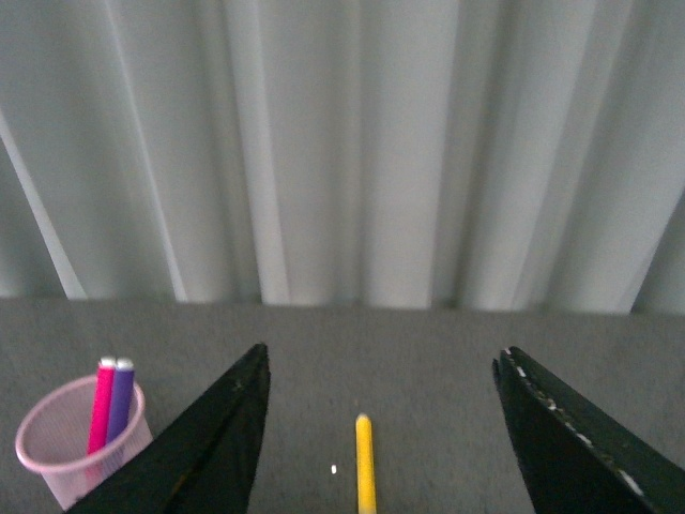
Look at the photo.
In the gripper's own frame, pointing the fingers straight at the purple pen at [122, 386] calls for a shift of 19.1 cm to the left and 19.5 cm down.
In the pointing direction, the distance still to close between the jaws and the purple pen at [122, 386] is 17.6 cm.
